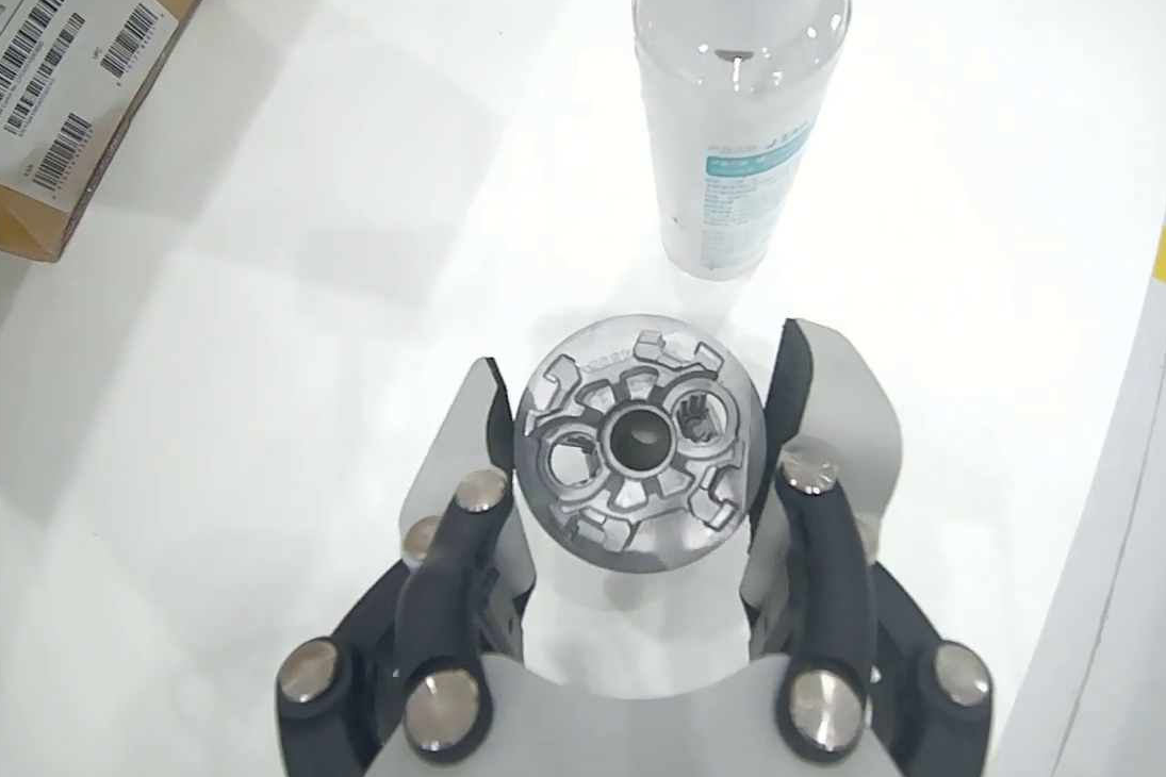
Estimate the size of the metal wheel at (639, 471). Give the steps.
Physical span ≈ 5.3 cm
Endpoints: (639, 315), (639, 572)
Span in the image = 572 - 315 = 257 px
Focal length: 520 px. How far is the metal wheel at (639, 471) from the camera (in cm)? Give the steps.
Distance = focal length × physical span / span in the image = 520 × 5.3 / 257 = 10.7 cm
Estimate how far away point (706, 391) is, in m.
0.11
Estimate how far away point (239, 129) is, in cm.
20.7
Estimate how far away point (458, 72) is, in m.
0.20
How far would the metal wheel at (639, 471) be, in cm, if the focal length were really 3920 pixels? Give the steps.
Distance = focal length × physical span / span in the image = 3920 × 5.3 / 257 = 80.8 cm
